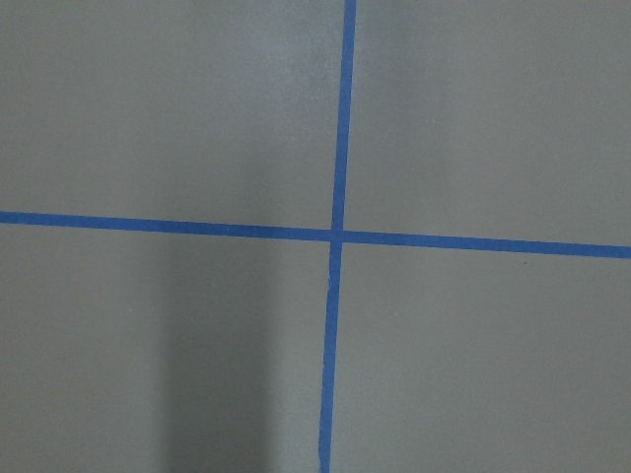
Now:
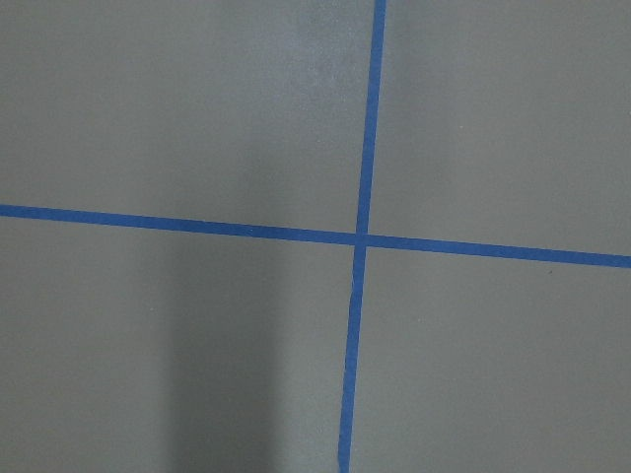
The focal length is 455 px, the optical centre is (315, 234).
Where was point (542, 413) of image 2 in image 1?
[521, 404]
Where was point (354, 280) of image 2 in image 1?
[331, 276]
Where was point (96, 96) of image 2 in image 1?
[71, 100]
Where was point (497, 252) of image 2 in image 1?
[472, 245]
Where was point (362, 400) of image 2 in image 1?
[341, 395]
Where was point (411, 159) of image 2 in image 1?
[385, 154]
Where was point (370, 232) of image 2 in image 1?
[345, 228]
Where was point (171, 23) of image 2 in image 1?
[144, 26]
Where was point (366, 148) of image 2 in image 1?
[340, 144]
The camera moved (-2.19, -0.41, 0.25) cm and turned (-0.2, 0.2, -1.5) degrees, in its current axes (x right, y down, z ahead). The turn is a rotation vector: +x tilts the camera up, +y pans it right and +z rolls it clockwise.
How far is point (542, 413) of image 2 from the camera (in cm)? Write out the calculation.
Same point in image 1: (521, 404)
Lens distortion: small
Without the rotation = (521, 404) rotated by (0.2, -0.2, 1.5) degrees = (514, 407)
Disparity in x = 514 - 542 = -28 px
Pixels from centre = 514 - 315 = 199 px
Depth = (focal length × move right - pixels from centre × move ahead) / disparity = (455 × (-2.19) - 199 × 0.25) / (-28) = (-996.45 - 49.75) / (-28) = -1046.2 / (-28) = 37.4 cm
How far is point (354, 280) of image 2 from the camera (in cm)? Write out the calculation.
Same point in image 1: (331, 276)
Lens distortion: small
Without the rotation = (331, 276) rotated by (0.2, -0.2, 1.5) degrees = (328, 275)
Disparity in x = 328 - 354 = -26 px
Pixels from centre = 328 - 315 = 13 px
Depth = (focal length × move right - pixels from centre × move ahead) / disparity = (455 × (-2.19) - 13 × 0.25) / (-26) = (-996.45 - 3.25) / (-26) = -999.7 / (-26) = 38.5 cm
